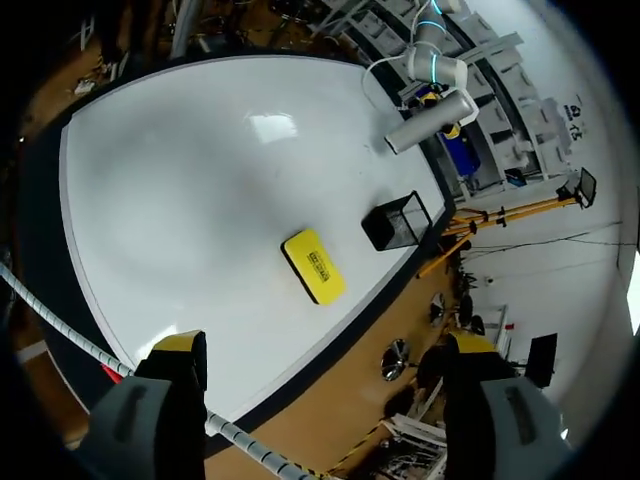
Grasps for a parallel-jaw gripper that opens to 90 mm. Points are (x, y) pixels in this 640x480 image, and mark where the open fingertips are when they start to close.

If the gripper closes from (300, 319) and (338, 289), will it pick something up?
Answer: No

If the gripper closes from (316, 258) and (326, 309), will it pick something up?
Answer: No

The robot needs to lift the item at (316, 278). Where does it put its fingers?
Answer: [[286, 280], [329, 251]]

